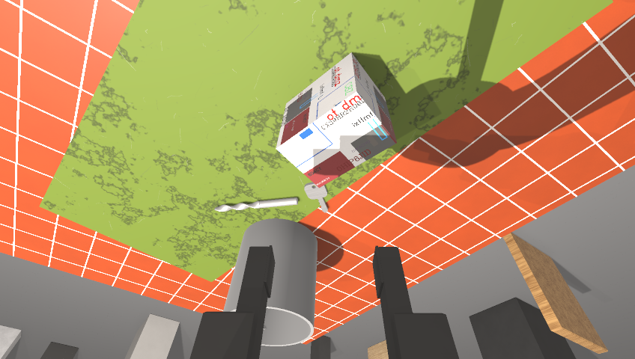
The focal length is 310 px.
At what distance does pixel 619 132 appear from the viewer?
0.260 metres

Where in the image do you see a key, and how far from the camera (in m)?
(317, 194), 0.313 m

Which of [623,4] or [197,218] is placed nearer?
[623,4]

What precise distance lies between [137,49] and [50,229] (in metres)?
0.293

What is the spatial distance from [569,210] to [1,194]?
1.757m

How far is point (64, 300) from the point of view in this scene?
2078 mm

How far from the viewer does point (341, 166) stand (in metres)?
0.210

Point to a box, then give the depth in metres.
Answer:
(335, 123), 0.188 metres

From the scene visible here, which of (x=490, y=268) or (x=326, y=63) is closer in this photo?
(x=326, y=63)

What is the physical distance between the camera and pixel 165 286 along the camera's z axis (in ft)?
1.507

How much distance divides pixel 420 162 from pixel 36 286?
102.74 inches

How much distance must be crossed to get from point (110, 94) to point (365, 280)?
363 millimetres

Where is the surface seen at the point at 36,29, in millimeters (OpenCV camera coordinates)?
(-201, -107, 221)

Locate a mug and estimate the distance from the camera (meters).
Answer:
[286,281], 0.291 meters

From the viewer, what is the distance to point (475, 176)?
0.298 m

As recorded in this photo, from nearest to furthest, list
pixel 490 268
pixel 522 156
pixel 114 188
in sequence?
pixel 522 156, pixel 114 188, pixel 490 268

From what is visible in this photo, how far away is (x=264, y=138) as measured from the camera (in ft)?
0.898

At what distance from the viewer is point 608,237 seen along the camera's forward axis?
1.450 metres

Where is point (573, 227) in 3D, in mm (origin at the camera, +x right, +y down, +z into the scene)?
(1169, 221, 1413)

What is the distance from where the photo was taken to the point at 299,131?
19.4cm
